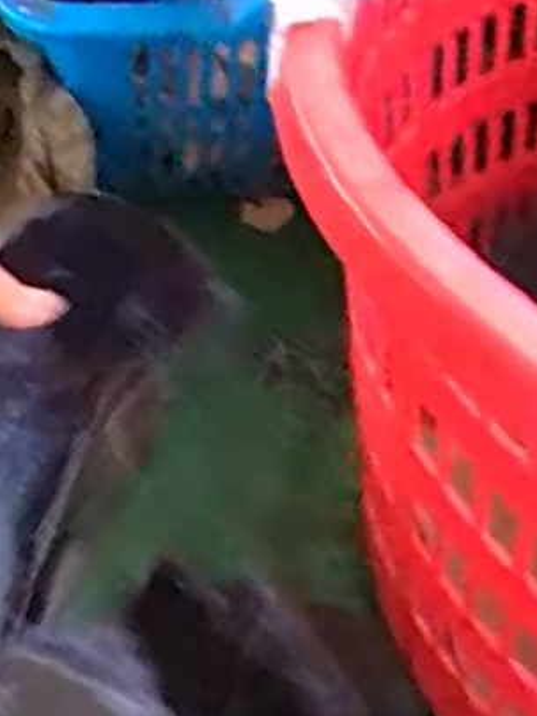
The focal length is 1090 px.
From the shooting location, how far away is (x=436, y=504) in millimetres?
389

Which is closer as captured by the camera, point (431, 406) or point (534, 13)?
point (431, 406)

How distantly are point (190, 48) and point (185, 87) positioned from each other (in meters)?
0.030

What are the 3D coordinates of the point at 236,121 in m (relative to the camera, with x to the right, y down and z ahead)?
(-0.020, -0.154, 0.697)

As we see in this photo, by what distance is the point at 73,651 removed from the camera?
318 millimetres

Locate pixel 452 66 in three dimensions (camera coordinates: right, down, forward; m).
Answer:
(0.091, -0.145, 0.540)

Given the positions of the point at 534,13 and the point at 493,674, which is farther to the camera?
the point at 534,13

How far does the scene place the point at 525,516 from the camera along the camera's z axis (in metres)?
0.329

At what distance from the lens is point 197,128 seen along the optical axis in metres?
0.701

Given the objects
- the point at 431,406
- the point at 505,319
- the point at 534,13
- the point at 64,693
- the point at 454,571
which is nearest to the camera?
the point at 505,319

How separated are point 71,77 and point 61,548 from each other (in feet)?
1.280

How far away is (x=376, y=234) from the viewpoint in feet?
0.955

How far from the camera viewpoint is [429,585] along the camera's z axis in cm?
43.0

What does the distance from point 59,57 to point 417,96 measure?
24.5 centimetres

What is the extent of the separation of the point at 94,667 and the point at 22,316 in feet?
0.470

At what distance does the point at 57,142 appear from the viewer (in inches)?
26.67

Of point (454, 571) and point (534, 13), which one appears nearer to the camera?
point (454, 571)

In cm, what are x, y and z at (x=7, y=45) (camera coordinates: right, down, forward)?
(-16.4, -19.8, 65.9)

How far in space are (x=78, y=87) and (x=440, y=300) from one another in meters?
0.464

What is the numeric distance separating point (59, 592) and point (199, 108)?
15.74 inches

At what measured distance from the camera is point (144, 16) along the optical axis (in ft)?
2.096

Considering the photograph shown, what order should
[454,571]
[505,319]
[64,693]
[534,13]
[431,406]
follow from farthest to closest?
[534,13] > [454,571] > [431,406] > [64,693] > [505,319]

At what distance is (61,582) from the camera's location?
0.371m
